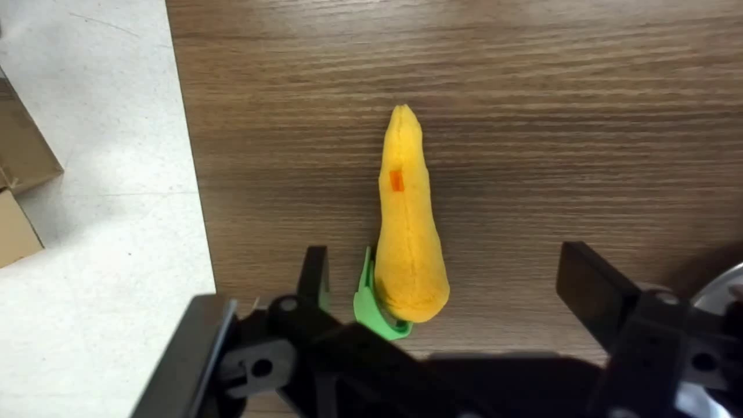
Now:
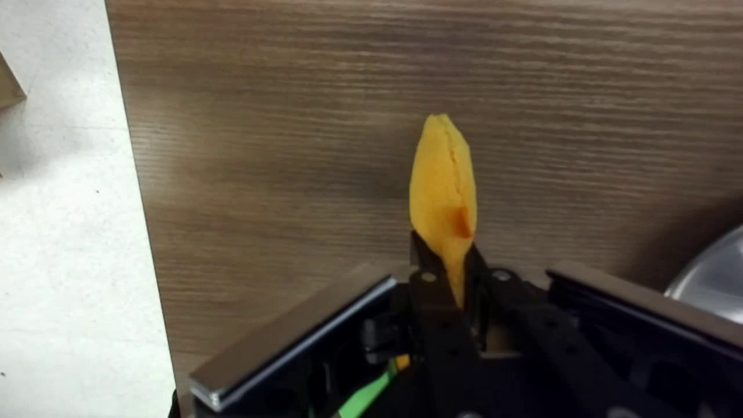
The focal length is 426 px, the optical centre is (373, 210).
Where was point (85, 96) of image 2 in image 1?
[117, 167]
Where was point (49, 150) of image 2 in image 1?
[84, 218]
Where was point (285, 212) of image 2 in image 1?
[334, 282]
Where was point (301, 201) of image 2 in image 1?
[347, 272]
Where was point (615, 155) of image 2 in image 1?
[608, 220]
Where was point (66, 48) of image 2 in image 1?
[100, 125]
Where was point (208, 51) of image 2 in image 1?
[269, 161]
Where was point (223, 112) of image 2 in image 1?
[281, 206]
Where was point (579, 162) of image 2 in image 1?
[579, 227]
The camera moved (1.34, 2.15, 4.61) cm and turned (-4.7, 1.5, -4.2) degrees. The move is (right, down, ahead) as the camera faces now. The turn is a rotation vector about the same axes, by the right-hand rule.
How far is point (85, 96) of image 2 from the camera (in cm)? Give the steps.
Same point in image 1: (117, 167)
Lens distortion: small
Without the rotation = (117, 167) rotated by (4.7, -1.5, 4.2) degrees = (103, 111)
Shift in x = 103 - 85 = 18 px
Pixels from centre = 103 - 373 = -270 px
Depth = (focal length · move right - pixels from centre · move ahead) / shift = (426 · 1.34 - (-270) · 4.61) / 18 = (570.84 - (-1244.7)) / 18 = 1815.54 / 18 = 100.9 cm
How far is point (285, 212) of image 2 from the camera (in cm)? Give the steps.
Same point in image 1: (334, 282)
Lens distortion: small
Without the rotation = (334, 282) rotated by (4.7, -1.5, 4.2) degrees = (319, 243)
Shift in x = 319 - 285 = 34 px
Pixels from centre = 319 - 373 = -54 px
Depth = (focal length · move right - pixels from centre · move ahead) / shift = (426 · 1.34 - (-54) · 4.61) / 34 = (570.84 - (-248.94)) / 34 = 819.78 / 34 = 24.1 cm
